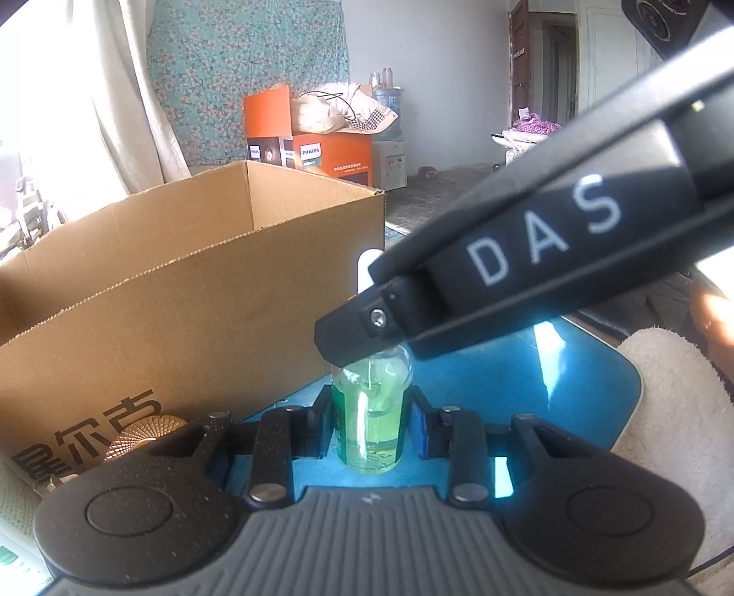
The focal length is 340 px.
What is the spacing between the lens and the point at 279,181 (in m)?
0.309

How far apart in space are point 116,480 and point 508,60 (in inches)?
165.32

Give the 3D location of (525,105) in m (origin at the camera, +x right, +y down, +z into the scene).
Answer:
(1.619, -2.165, 2.825)

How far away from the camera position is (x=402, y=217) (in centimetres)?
186.2

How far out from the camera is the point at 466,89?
2.606m

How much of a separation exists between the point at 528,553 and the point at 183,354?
0.166 metres

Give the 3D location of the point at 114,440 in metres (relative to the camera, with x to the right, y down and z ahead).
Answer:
(-0.138, 0.069, 0.140)

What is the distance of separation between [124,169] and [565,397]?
1.366 meters

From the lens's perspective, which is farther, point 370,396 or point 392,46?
point 392,46

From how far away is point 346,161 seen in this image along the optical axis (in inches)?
56.70

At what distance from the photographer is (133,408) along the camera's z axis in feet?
0.474

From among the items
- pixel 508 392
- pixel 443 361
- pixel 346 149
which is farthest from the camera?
pixel 346 149

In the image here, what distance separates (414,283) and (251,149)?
1.725 metres

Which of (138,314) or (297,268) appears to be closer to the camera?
(138,314)

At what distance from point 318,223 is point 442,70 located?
3042 mm

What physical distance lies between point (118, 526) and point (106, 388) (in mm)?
122

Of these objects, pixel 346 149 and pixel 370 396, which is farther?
pixel 346 149

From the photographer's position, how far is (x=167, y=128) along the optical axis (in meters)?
1.005

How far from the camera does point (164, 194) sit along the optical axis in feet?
0.952

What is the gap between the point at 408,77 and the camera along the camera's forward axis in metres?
2.203

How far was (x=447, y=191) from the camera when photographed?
2310 mm

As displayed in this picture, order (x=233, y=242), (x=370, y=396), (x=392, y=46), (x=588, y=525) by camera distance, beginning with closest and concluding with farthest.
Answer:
(x=588, y=525)
(x=370, y=396)
(x=233, y=242)
(x=392, y=46)

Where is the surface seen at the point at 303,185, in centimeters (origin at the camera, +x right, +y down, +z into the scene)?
(-5.7, -11.0, 28.0)
